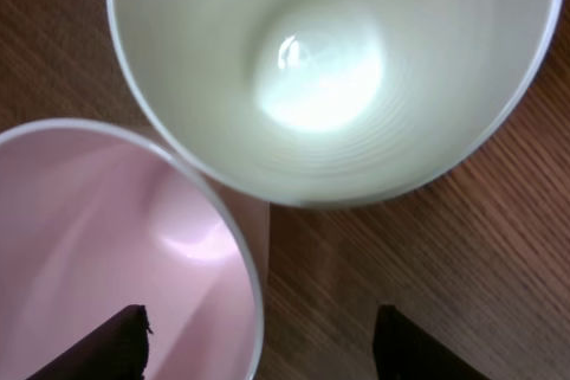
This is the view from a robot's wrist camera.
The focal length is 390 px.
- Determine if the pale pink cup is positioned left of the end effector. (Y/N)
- Y
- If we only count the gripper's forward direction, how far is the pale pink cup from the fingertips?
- 0.043 m
